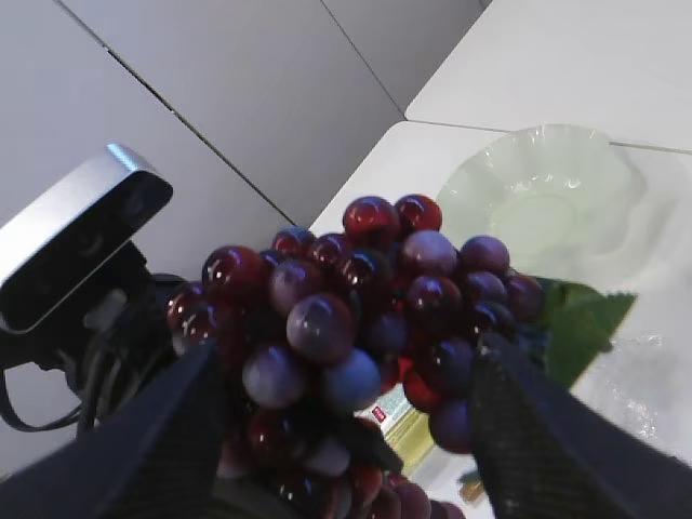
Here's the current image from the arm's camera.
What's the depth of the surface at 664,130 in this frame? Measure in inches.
about 23.7 in
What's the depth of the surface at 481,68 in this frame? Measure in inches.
about 35.7 in
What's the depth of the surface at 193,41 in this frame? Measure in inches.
about 43.1 in
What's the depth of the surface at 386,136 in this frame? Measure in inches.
about 37.9 in
